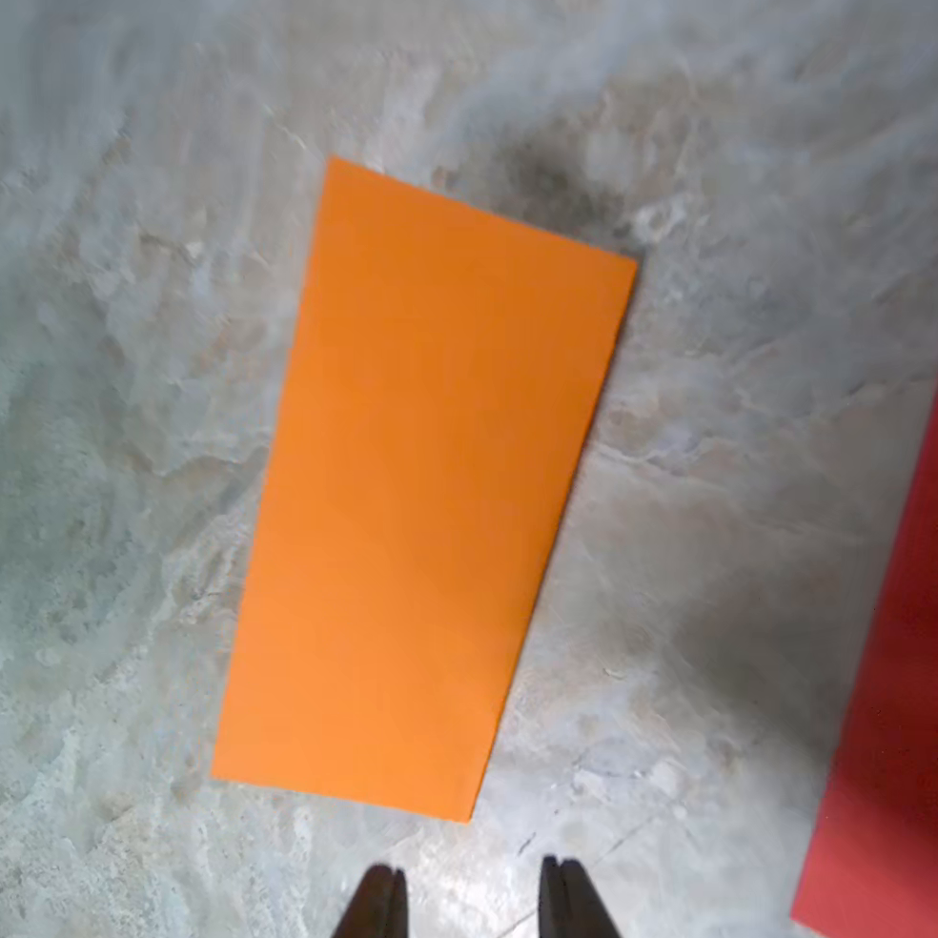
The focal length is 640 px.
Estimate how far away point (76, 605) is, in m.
0.225
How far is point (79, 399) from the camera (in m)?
0.223
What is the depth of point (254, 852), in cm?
17.9
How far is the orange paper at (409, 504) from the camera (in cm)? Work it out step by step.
Physical size ≈ 11.4 cm
Edge pixels: (337, 796), (483, 212)
Size in the image = √((483 - 337)² + (796 - 212)²) = 602 px
Distance from the camera = focal length × physical size / size in the image = 640 × 11.4 / 602 = 12.1 cm
